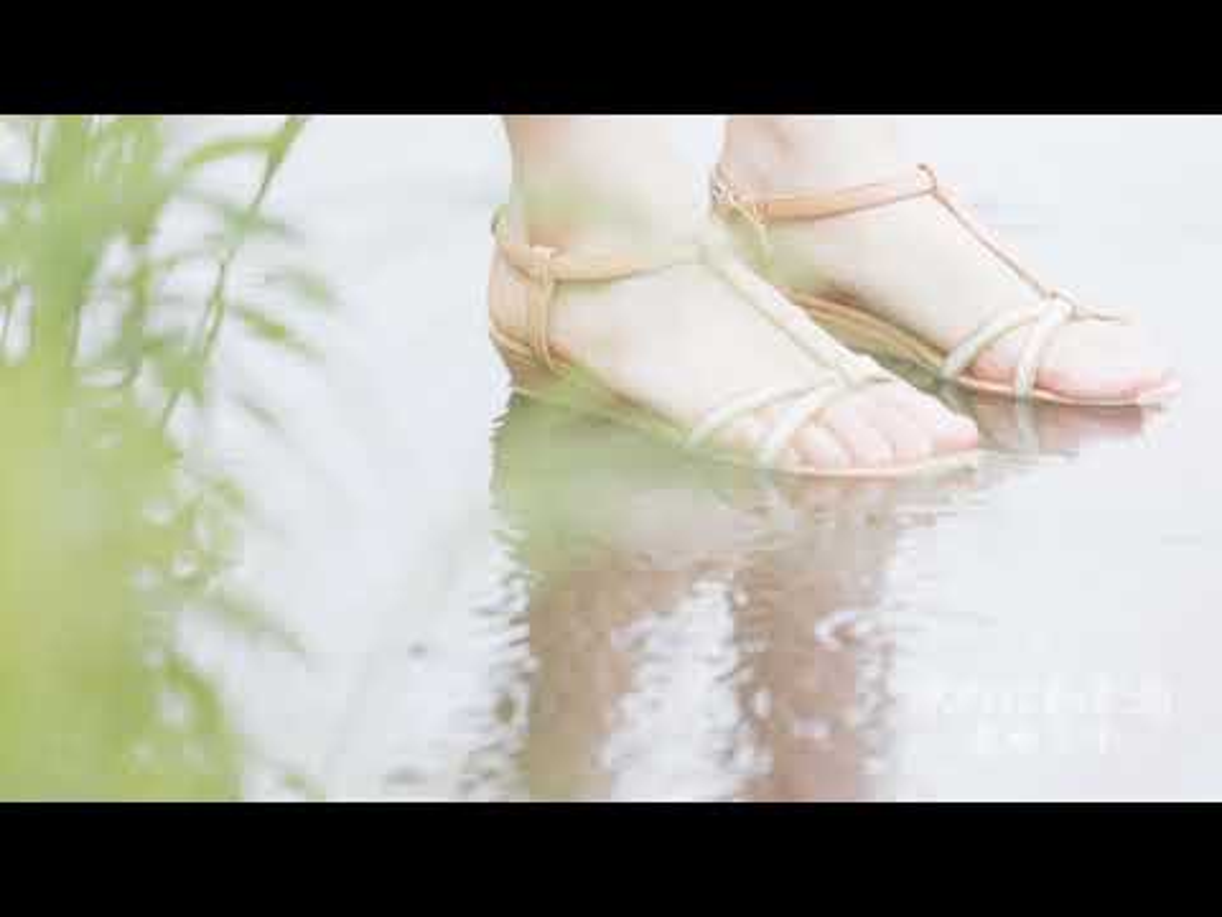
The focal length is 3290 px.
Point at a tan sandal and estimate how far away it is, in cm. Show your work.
Position in the image: (703, 436)
Opposite edges: (495, 289), (973, 457)
Span in the image = √((973 - 495)² + (457 - 289)²) = 507 px
True span ≈ 23.0 cm
Distance from the camera = focal length × true span / span in the image = 3290 × 23.0 / 507 = 149.3 cm
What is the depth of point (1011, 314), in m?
1.60
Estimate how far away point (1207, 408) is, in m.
1.57
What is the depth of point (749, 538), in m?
1.36
